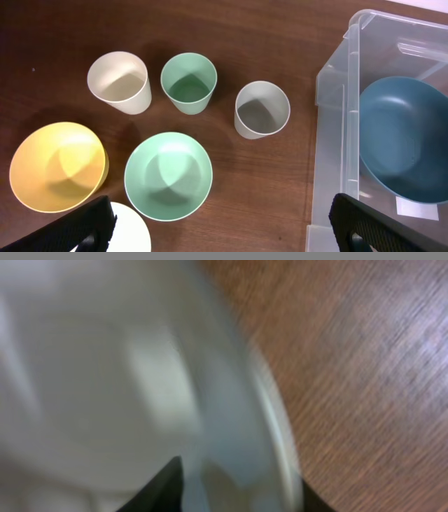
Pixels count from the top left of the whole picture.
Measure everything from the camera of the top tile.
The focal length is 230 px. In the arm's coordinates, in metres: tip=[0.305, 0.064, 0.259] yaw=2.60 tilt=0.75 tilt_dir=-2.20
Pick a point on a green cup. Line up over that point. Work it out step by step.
Green cup: at (187, 82)
Going straight down, the gripper lands at: (209, 197)
Error right in the image ≈ -0.043 m
Error up in the image ≈ 0.186 m
Image right, in the arm's axes = (cos(yaw), sin(yaw)) = (cos(2.60), sin(2.60)) = (-0.857, 0.516)
Image up, in the arm's axes = (-sin(yaw), cos(yaw)) = (-0.516, -0.857)
Move = error right * image right + error up * image up = -0.043 * (-0.857, 0.516) + 0.186 * (-0.516, -0.857) = (-0.059, -0.182) m
New position = tip + move = (0.305, 0.064) + (-0.059, -0.182) = (0.246, -0.118) m
Length of the move = sqrt((-0.059)^2 + (-0.182)^2) = 0.191 m
Lined up before moving (within 0.02 m)? 0.191 >= 0.02, so no
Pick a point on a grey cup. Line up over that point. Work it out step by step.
Grey cup: at (261, 108)
Going straight down, the gripper lands at: (209, 197)
Error right in the image ≈ 0.084 m
Error up in the image ≈ 0.144 m
Image right, in the arm's axes = (cos(yaw), sin(yaw)) = (cos(2.60), sin(2.60)) = (-0.857, 0.516)
Image up, in the arm's axes = (-sin(yaw), cos(yaw)) = (-0.516, -0.857)
Move = error right * image right + error up * image up = 0.084 * (-0.857, 0.516) + 0.144 * (-0.516, -0.857) = (-0.146, -0.080) m
New position = tip + move = (0.305, 0.064) + (-0.146, -0.080) = (0.159, -0.016) m
Length of the move = sqrt((-0.146)^2 + (-0.080)^2) = 0.166 m
Lined up before moving (within 0.02 m)? 0.166 >= 0.02, so no
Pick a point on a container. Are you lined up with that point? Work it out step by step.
Container: at (329, 140)
Going straight down, the gripper lands at: (209, 197)
Error right in the image ≈ 0.176 m
Error up in the image ≈ 0.084 m
Image right, in the arm's axes = (cos(yaw), sin(yaw)) = (cos(2.60), sin(2.60)) = (-0.857, 0.516)
Image up, in the arm's axes = (-sin(yaw), cos(yaw)) = (-0.516, -0.857)
Move = error right * image right + error up * image up = 0.176 * (-0.857, 0.516) + 0.084 * (-0.516, -0.857) = (-0.194, 0.019) m
New position = tip + move = (0.305, 0.064) + (-0.194, 0.019) = (0.111, 0.083) m
Length of the move = sqrt((-0.194)^2 + 0.019^2) = 0.195 m
Lined up (within 0.02 m)? 0.195 >= 0.02, so no
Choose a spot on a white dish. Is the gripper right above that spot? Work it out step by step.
White dish: at (129, 231)
Going straight down, the gripper lands at: (209, 197)
Error right in the image ≈ -0.111 m
Error up in the image ≈ -0.046 m
Image right, in the arm's axes = (cos(yaw), sin(yaw)) = (cos(2.60), sin(2.60)) = (-0.857, 0.516)
Image up, in the arm's axes = (-sin(yaw), cos(yaw)) = (-0.516, -0.857)
Move = error right * image right + error up * image up = -0.111 * (-0.857, 0.516) + (-0.046) * (-0.516, -0.857) = (0.119, -0.018) m
New position = tip + move = (0.305, 0.064) + (0.119, -0.018) = (0.424, 0.046) m
Length of the move = sqrt(0.119^2 + (-0.018)^2) = 0.120 m
Lined up (within 0.02 m)? 0.120 >= 0.02, so no
